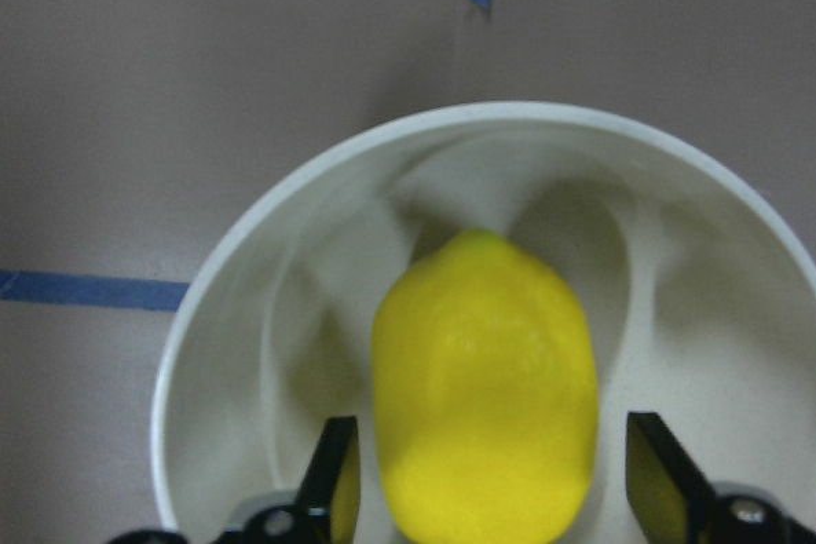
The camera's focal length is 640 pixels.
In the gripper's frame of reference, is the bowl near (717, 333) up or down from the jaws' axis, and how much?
up by 2.4 cm
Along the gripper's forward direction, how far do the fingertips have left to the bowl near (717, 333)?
1.3 cm
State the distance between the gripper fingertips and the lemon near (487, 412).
1.7 cm
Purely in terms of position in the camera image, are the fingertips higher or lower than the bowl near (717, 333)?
lower
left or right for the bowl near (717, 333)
right
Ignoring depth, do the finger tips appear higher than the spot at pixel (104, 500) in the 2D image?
yes
